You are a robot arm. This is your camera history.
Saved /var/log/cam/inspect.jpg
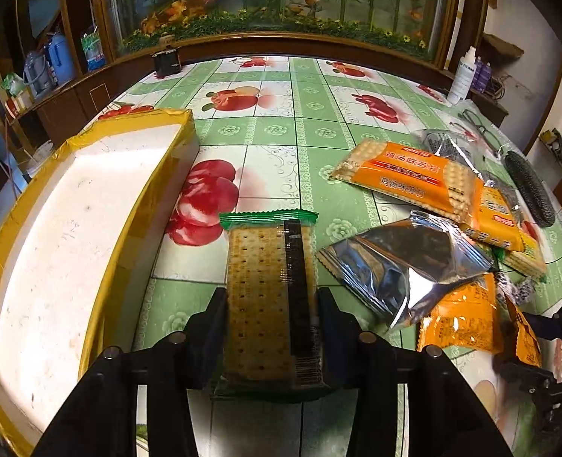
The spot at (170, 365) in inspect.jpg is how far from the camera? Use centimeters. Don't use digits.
Six centimetres
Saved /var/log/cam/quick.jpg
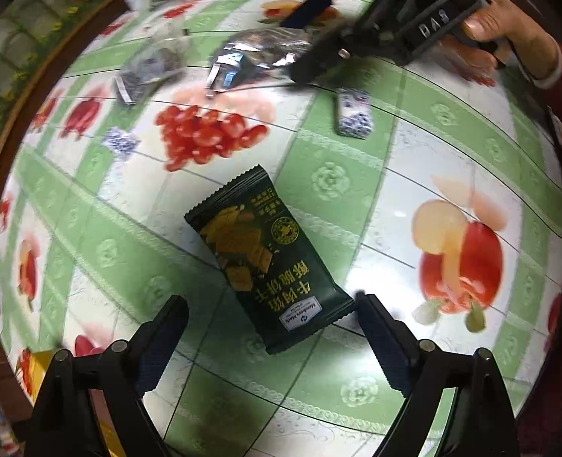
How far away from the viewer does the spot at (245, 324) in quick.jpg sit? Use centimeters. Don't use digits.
Twelve centimetres
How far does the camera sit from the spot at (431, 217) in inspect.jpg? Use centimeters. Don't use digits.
Fourteen centimetres
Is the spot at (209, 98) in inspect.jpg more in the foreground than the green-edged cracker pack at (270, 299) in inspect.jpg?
No
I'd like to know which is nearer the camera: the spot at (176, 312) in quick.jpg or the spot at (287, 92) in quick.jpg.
The spot at (176, 312) in quick.jpg
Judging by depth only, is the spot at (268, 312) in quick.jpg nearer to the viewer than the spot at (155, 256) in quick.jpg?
Yes
